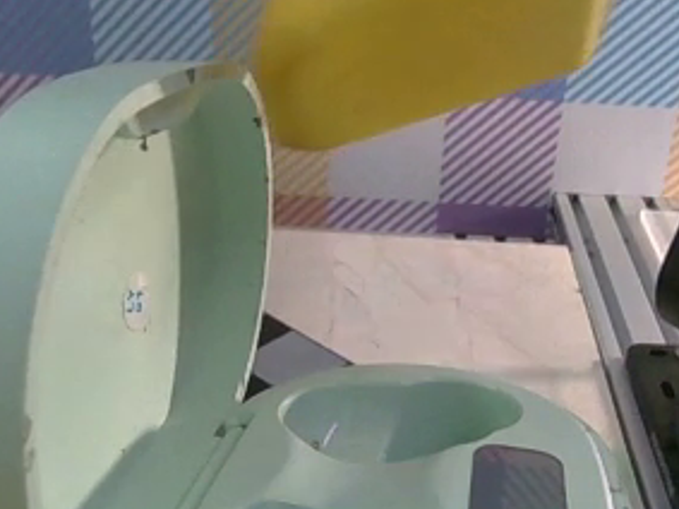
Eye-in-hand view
### I'd like the distance from the camera to point (233, 171). Measure in meters.
0.101 meters

### At what distance from the camera does the lid @ (87, 332) appear, in meters?
0.080 meters

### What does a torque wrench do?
It tightens a bolt or nut to a set amount of torque.

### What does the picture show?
A mint-green case with its lid open sits on a pale surface, with a yellow object above it and a checked pattern behind.

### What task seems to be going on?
The robot seems to be working with an open hinged case, perhaps to put something in it or close it.

### Which is closest to the camera between point (353, 190) and point (500, 471)?
Point (500, 471)

### Between point (500, 471) and point (493, 34), what's the distance, in meters?
0.039 meters

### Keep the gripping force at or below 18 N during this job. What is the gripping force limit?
18 N

